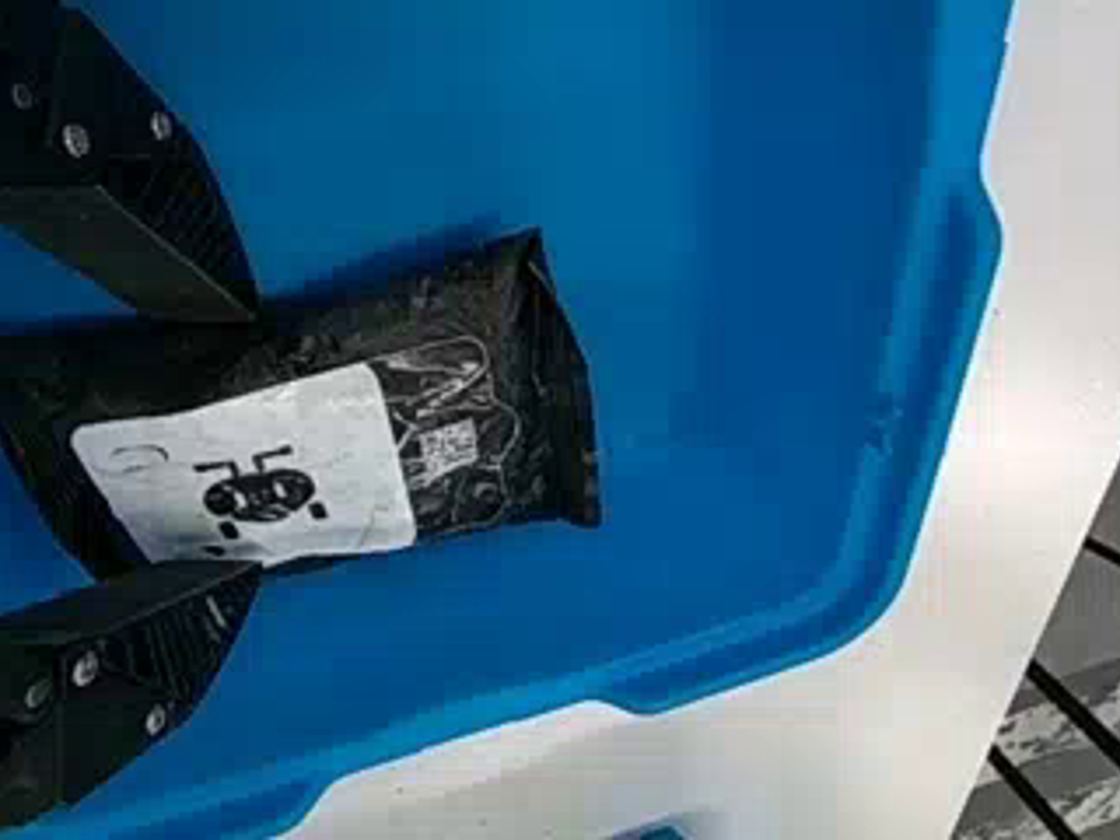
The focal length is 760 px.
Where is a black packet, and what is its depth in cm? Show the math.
Position in the image: (351, 428)
Endpoints: (24, 477), (585, 373)
Size in the image = sqrt((585 - 24)^2 + (477 - 373)^2) = 571 px
Real size: about 13.7 cm
Distance = focal length * real size / size in the image = 760 * 13.7 / 571 = 18.2 cm
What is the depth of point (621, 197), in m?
0.202
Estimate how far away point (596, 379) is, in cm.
23.2
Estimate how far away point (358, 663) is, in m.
0.202
